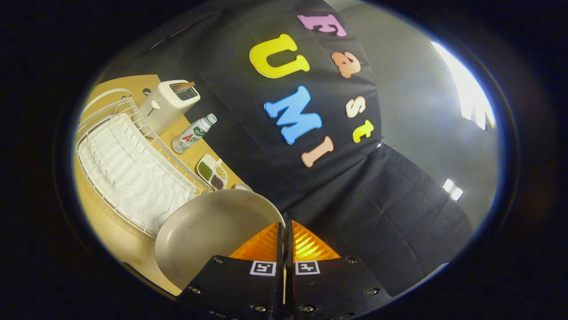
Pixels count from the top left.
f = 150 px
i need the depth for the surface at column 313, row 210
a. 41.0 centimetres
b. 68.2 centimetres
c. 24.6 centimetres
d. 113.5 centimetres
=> d
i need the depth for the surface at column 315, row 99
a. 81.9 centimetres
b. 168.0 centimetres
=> a
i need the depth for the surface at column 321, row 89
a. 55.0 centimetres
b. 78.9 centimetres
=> b
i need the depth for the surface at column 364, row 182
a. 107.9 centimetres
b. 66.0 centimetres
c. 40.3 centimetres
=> a
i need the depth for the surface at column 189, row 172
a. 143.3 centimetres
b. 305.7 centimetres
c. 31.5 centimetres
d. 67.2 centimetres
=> c
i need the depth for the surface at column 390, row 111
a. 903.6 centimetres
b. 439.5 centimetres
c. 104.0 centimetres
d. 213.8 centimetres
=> c
